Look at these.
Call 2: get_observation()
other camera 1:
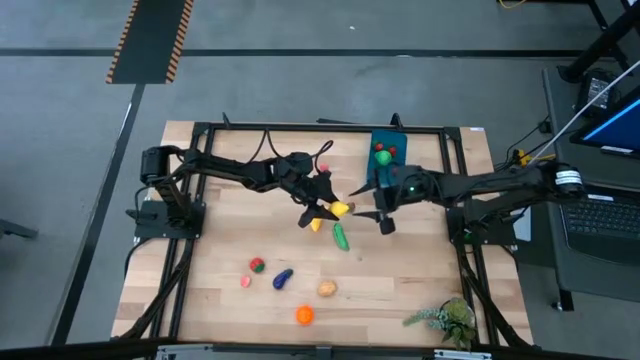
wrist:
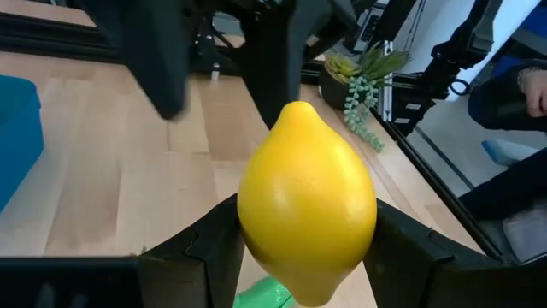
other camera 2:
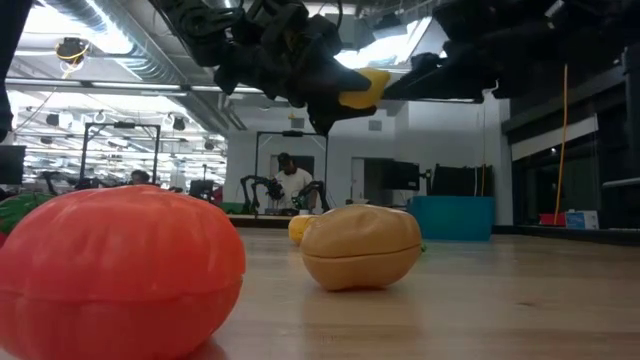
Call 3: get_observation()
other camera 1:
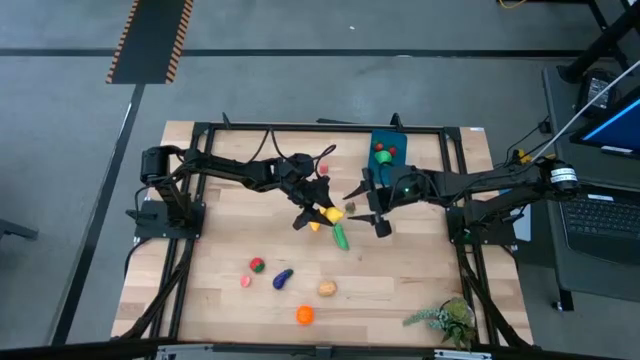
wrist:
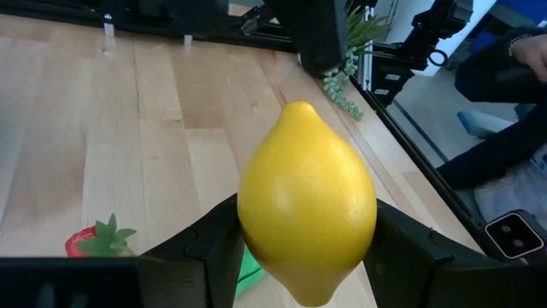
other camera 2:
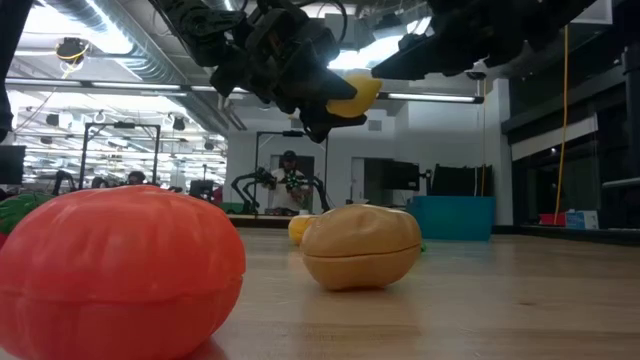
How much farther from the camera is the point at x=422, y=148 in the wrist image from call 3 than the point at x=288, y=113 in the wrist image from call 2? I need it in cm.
196.8 cm.
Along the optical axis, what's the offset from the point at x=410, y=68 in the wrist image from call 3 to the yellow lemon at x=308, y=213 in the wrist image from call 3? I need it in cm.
-60.6 cm.
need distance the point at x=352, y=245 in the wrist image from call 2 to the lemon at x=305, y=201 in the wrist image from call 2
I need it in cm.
1.8 cm.
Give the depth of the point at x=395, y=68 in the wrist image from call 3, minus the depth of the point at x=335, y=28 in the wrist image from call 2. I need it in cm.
48.5 cm.
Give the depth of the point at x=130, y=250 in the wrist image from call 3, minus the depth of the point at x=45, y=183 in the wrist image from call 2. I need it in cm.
-4.1 cm.
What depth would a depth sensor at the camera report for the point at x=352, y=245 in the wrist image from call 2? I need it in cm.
7.5 cm.
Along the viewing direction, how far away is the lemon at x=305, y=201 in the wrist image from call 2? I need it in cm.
7.4 cm.
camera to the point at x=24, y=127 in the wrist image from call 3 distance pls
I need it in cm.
25.2 cm.
